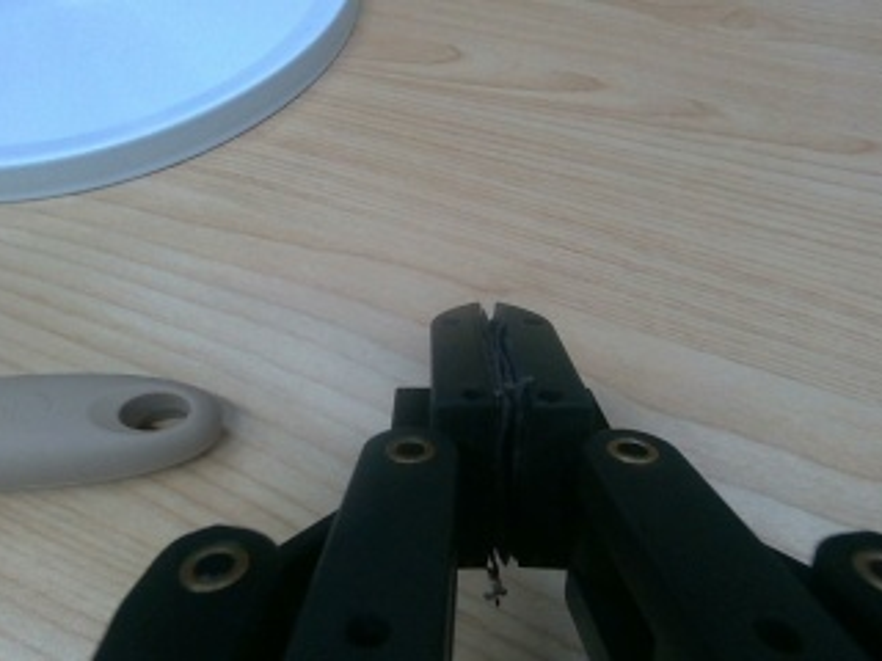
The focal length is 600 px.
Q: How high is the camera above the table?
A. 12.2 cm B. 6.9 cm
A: A
